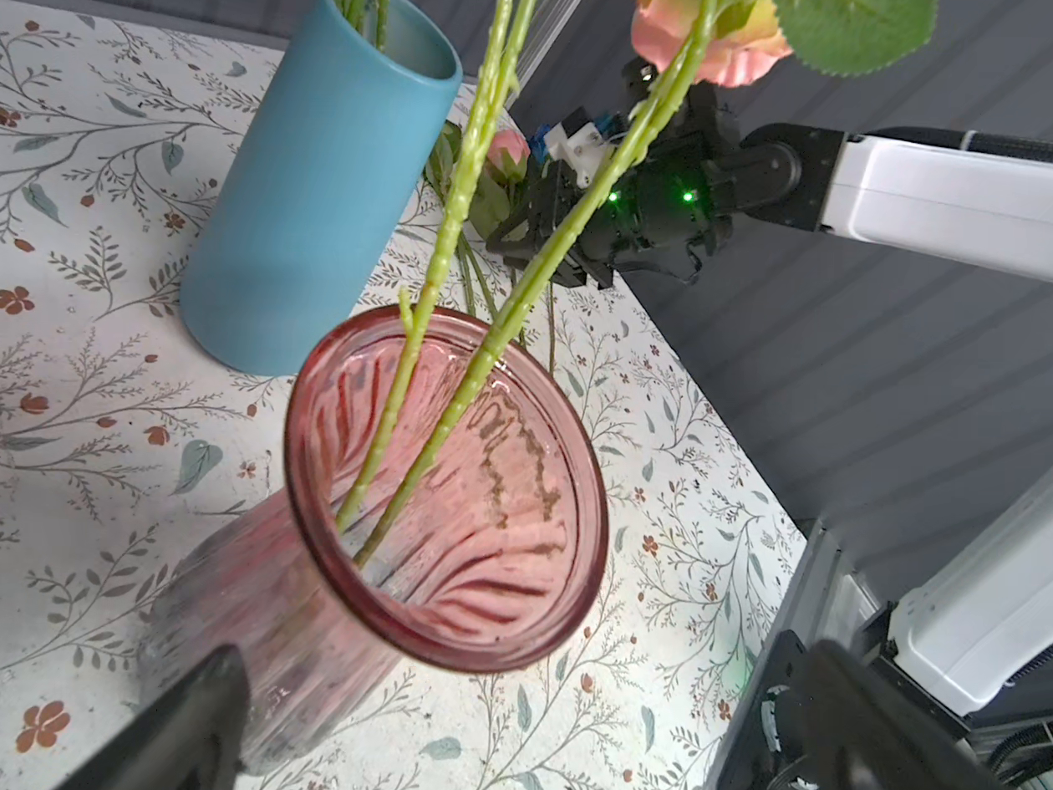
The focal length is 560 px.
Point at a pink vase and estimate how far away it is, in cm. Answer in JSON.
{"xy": [515, 558], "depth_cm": 17.6}
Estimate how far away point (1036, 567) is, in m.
0.33
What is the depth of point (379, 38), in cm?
26.7
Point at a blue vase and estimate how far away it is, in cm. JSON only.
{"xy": [325, 172], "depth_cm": 26.7}
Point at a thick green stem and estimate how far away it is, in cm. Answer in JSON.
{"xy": [659, 106], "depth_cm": 15.8}
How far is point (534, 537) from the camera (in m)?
0.18
